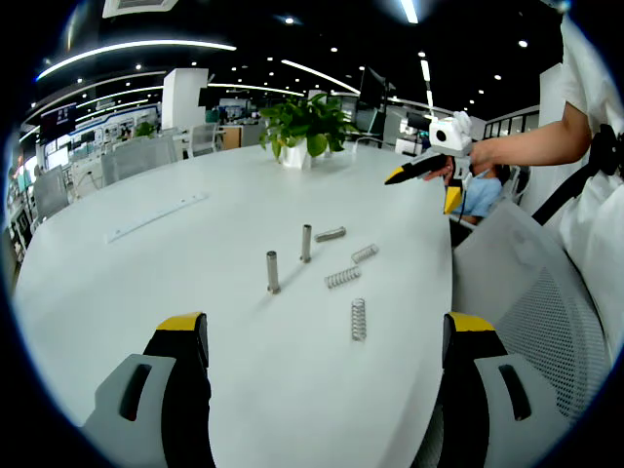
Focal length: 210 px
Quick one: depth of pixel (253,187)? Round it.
Pixel (253,187) sits about 22 inches away.
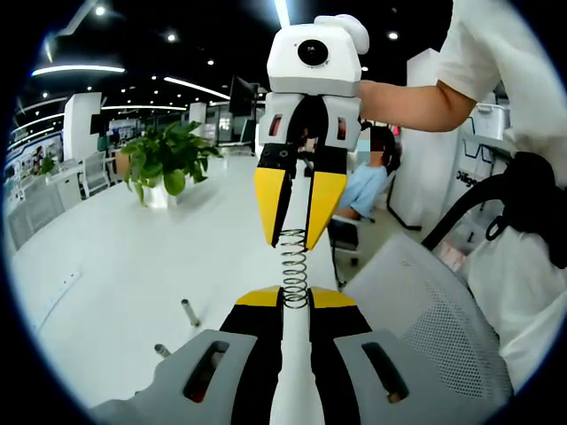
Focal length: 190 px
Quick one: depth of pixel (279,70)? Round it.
Pixel (279,70) sits about 5 inches away.
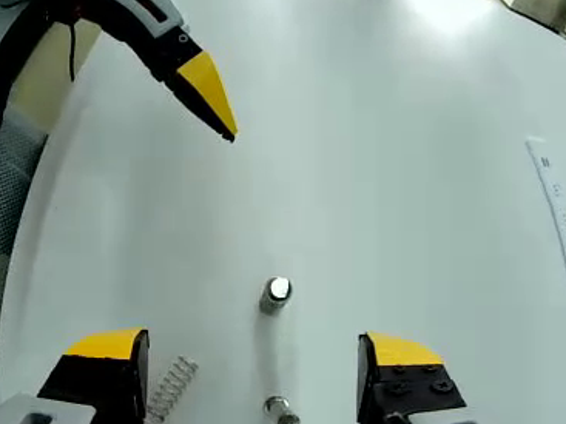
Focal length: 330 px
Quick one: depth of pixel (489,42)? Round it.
Pixel (489,42) sits about 17 inches away.
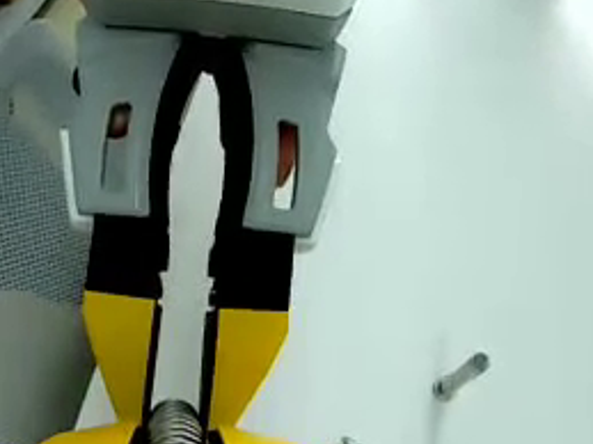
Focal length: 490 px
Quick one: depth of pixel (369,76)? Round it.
Pixel (369,76) sits about 17 inches away.
